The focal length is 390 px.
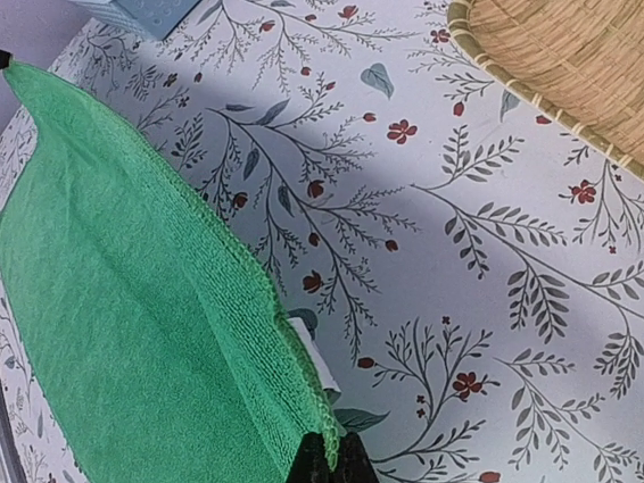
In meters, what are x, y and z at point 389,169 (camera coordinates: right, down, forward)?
(0.037, -0.040, 0.211)

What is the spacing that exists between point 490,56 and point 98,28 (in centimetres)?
57.6

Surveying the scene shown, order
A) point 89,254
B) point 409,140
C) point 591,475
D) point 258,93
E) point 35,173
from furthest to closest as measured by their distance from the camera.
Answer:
point 35,173 > point 89,254 > point 258,93 > point 409,140 > point 591,475

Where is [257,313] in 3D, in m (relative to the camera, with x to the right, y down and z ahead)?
(-0.021, 0.023, 0.123)

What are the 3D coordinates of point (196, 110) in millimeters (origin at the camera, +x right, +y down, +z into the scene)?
(-102, -107, 293)

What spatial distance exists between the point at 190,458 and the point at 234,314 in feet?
0.452

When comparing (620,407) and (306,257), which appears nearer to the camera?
(620,407)

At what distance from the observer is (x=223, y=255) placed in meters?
0.136

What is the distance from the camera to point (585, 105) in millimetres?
161

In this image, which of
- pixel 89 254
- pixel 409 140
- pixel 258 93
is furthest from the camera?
pixel 89 254

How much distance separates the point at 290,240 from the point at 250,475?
136 millimetres

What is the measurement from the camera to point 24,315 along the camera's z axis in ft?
1.055

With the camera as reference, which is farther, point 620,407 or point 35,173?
point 35,173

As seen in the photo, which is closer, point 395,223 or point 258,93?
point 395,223

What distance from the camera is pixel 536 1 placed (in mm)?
189

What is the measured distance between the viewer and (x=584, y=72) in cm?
17.3

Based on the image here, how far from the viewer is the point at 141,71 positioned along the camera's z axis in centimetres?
35.6

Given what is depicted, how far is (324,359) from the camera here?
193 millimetres

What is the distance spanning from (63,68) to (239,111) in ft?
1.469

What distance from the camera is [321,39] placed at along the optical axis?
26.4cm

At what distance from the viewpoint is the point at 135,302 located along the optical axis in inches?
10.00

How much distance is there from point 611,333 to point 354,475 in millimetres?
147

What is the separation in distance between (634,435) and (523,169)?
14.5 centimetres
